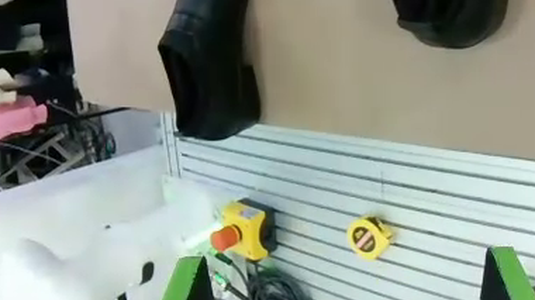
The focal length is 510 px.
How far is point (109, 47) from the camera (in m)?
0.797
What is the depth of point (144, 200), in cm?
198.0
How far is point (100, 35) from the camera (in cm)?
80.9
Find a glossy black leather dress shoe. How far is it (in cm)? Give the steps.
Location: (209, 75)
Edges: (168, 25), (244, 17)
Span in pixels = √((244 − 168)² + (25 − 17)²) = 76 px
True span ≈ 8.6 cm
Distance from the camera = focal length × true span ÷ span in pixels = 510 × 8.6 ÷ 76 = 57.7 cm
